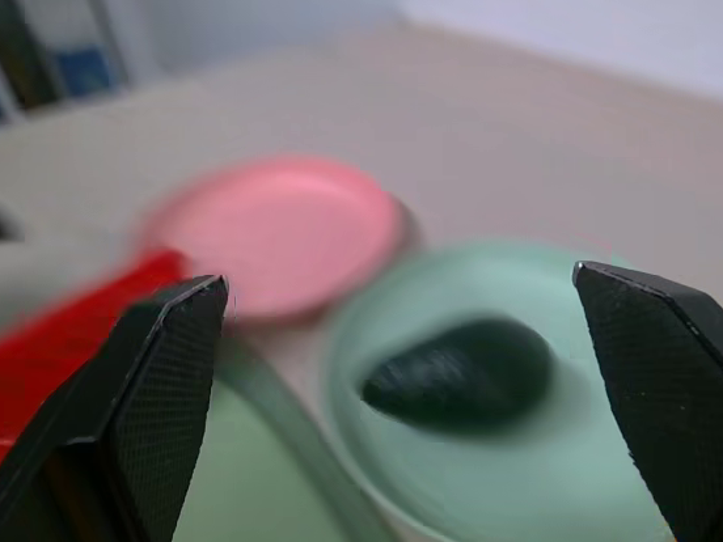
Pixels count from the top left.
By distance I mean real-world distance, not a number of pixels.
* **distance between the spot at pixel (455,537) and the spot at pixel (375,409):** 6.4 cm
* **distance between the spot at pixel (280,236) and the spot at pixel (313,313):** 8.8 cm
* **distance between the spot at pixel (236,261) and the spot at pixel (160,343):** 29.9 cm
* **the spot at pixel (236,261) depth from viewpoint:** 36.2 cm
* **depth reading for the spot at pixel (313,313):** 31.6 cm
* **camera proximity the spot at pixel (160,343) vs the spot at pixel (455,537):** the spot at pixel (160,343)
